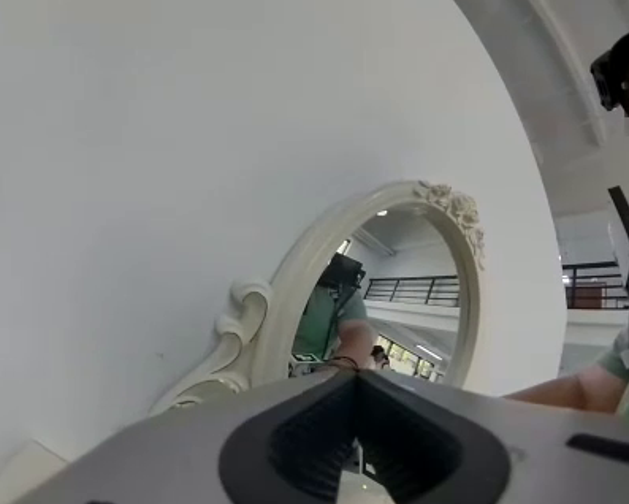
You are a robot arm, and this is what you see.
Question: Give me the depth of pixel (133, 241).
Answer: 0.297 meters

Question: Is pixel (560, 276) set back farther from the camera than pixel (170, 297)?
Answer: Yep

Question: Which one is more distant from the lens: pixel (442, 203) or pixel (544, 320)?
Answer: Pixel (544, 320)

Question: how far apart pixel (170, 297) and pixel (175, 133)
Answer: 0.237 meters

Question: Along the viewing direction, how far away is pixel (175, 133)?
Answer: 0.323 meters

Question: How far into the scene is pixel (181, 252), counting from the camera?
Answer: 0.320 meters

